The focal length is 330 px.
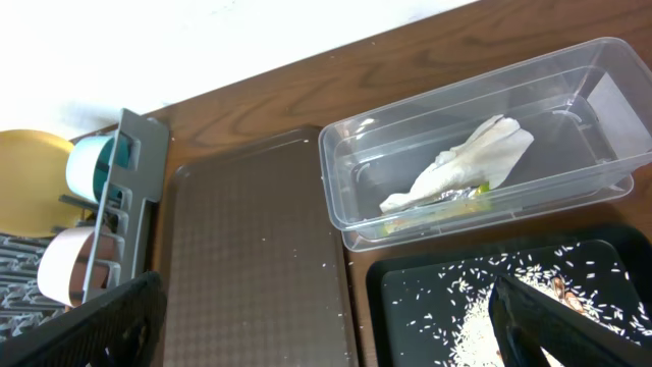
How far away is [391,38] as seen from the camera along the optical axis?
541 millimetres

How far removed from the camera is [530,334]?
0.08 meters

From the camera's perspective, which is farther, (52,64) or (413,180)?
(52,64)

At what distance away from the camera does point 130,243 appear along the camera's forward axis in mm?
510

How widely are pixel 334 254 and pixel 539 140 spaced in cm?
28.9

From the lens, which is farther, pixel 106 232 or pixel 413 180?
pixel 106 232

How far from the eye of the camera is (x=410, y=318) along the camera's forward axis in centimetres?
37.8

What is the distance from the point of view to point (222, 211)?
0.53 m

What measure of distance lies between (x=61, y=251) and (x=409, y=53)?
573 millimetres

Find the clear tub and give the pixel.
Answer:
(571, 83)

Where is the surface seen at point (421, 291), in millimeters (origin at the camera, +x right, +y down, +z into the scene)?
(114, 127, 384)

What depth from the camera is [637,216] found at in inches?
13.28

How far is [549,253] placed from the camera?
1.154ft

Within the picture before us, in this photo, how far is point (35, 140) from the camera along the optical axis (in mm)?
545

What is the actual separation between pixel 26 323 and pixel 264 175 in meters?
0.49

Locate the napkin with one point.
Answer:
(459, 162)

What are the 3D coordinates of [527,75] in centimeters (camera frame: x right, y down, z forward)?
(22.2, -11.5, 35.6)

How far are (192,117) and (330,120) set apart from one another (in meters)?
0.29

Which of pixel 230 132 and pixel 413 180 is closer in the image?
pixel 413 180
